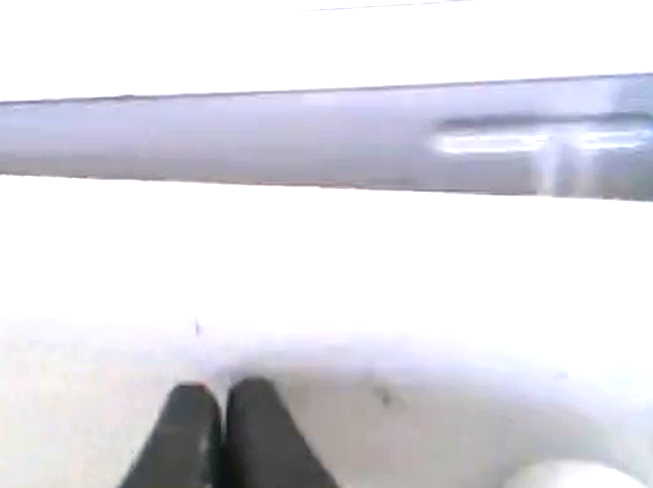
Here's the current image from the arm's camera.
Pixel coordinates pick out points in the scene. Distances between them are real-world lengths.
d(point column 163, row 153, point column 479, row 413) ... 88 millimeters.
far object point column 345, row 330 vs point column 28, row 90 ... Point column 28, row 90.
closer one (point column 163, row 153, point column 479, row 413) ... Point column 479, row 413.
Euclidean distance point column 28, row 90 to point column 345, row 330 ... 97 millimeters.
